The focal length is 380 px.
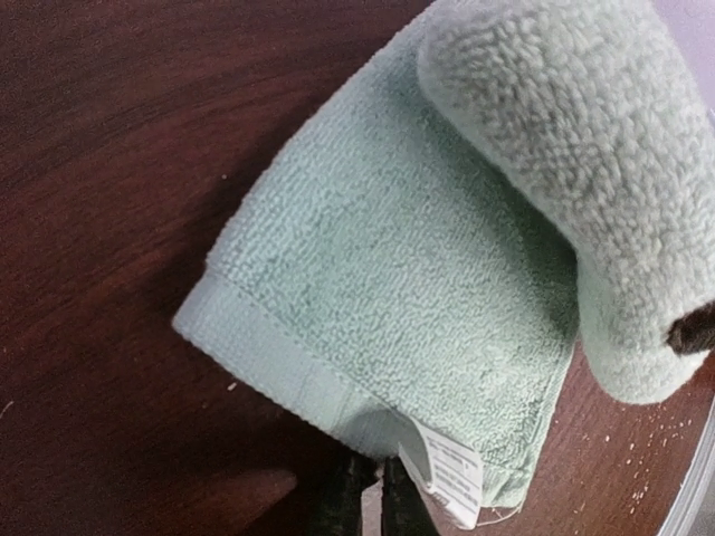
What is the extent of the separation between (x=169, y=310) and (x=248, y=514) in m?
0.056

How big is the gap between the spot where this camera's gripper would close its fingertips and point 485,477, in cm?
4.0

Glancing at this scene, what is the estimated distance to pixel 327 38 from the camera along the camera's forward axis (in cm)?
10.5

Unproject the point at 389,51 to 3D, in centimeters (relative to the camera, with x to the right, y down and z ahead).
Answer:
(0.7, -6.6, 9.6)

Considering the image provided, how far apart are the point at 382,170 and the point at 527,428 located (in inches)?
3.78

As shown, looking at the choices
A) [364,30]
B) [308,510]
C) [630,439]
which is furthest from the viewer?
[630,439]

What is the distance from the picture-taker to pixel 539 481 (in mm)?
132

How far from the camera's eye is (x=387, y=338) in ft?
0.300

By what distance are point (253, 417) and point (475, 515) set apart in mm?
63

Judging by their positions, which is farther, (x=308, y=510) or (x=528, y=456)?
(x=528, y=456)

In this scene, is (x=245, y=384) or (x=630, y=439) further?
(x=630, y=439)

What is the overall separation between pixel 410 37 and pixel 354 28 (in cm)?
2.6

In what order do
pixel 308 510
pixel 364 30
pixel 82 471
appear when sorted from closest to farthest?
pixel 82 471, pixel 308 510, pixel 364 30

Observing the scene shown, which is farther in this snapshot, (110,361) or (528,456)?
(528,456)

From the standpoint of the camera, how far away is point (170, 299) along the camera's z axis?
7.9 centimetres

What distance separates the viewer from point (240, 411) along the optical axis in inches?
3.32

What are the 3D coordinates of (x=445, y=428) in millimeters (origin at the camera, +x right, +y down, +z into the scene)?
(22, 42, 98)

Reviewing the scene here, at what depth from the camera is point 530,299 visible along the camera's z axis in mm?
113

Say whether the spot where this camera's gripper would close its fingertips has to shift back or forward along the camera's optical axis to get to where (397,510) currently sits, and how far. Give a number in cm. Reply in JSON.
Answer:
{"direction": "back", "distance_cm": 2.6}

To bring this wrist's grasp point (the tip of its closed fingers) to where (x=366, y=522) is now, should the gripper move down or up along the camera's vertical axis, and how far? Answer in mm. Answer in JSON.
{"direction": "down", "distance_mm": 17}

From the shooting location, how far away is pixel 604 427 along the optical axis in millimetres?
159

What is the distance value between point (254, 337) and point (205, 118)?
58mm

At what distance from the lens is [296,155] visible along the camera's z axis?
83 mm

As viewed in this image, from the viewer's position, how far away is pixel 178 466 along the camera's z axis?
0.247 feet

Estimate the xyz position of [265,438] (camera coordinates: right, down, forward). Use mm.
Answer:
(-25, 40, 86)

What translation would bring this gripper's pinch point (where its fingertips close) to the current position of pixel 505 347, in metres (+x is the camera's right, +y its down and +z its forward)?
(0.042, -0.032, 0.016)

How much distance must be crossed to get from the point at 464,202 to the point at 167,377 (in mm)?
90
